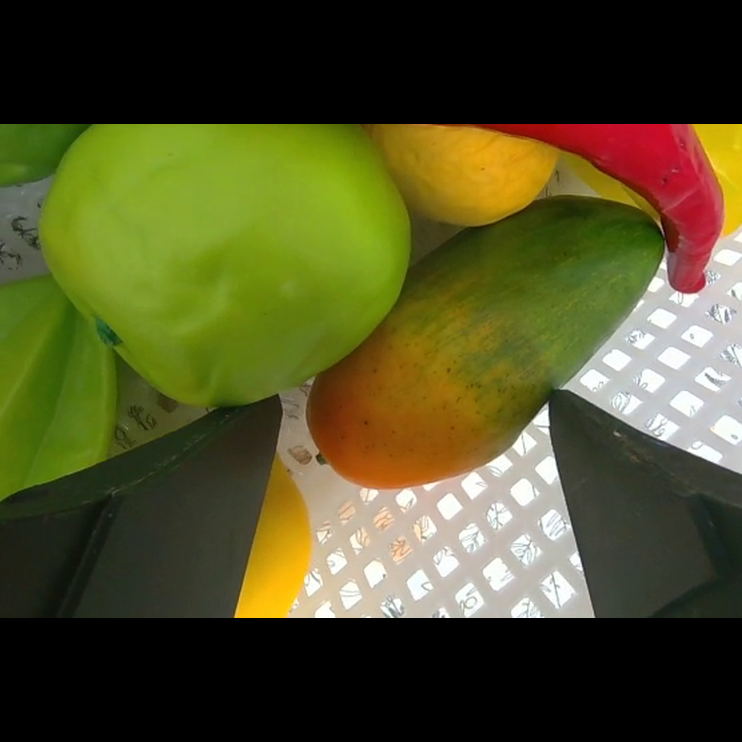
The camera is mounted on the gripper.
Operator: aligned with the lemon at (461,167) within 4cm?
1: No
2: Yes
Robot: 1
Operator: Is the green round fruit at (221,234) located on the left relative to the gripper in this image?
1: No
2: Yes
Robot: 2
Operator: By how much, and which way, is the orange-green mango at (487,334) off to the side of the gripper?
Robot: right: 1.8cm
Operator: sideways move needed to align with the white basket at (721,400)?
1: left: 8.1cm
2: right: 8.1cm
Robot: 2
